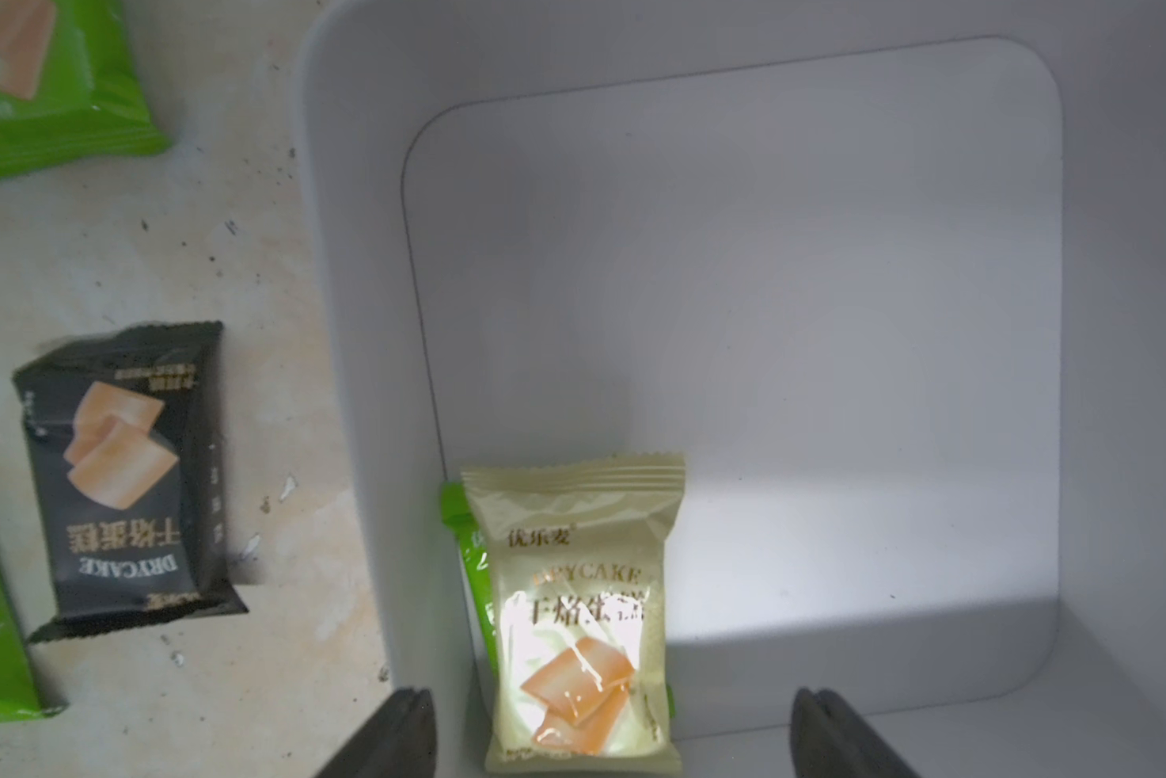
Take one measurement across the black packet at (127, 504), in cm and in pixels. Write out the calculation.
True size: about 7.6 cm
Opposite edges: (112, 336), (138, 625)
Apparent size = sqrt((138 - 112)^2 + (625 - 336)^2) = 290 px
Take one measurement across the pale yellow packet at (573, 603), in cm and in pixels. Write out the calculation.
True size: about 7.2 cm
Opposite edges: (573, 465), (573, 770)
Apparent size = 770 - 465 = 305 px
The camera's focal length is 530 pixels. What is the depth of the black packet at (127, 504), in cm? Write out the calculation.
Depth = focal length * true size / apparent size = 530 * 7.6 / 290 = 13.9 cm
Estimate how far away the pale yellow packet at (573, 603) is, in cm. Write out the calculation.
Depth = focal length * true size / apparent size = 530 * 7.2 / 305 = 12.5 cm
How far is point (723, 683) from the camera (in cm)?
16.0
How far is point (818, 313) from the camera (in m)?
0.148
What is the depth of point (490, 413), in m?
0.148
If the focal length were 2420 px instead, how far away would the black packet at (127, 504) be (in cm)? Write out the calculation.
Depth = focal length * true size / apparent size = 2420 * 7.6 / 290 = 63.4 cm
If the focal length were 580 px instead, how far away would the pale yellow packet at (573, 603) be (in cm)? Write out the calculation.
Depth = focal length * true size / apparent size = 580 * 7.2 / 305 = 13.7 cm
